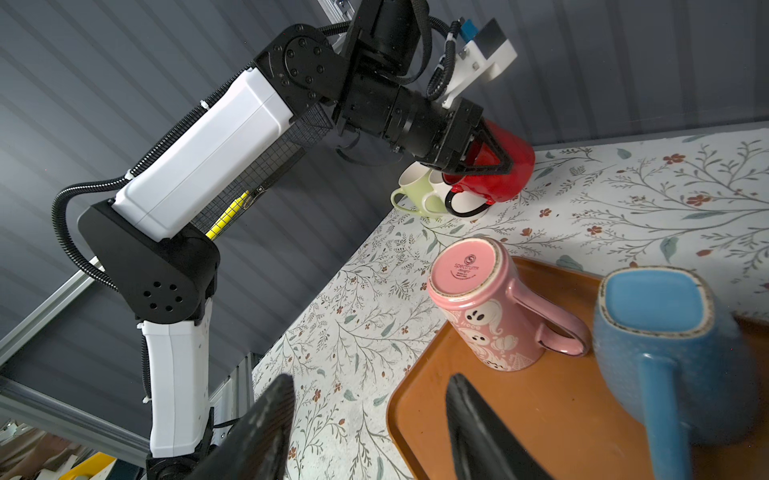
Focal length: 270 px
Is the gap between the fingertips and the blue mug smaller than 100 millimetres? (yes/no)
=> No.
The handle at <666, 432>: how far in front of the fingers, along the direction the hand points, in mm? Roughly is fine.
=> 26 millimetres.
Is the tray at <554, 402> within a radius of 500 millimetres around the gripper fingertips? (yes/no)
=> Yes.
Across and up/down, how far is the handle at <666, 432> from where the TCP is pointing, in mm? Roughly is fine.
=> 169 millimetres to the right, 76 millimetres down.
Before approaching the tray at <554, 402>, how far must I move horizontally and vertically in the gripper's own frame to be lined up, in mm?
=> 172 millimetres to the right, 155 millimetres down.
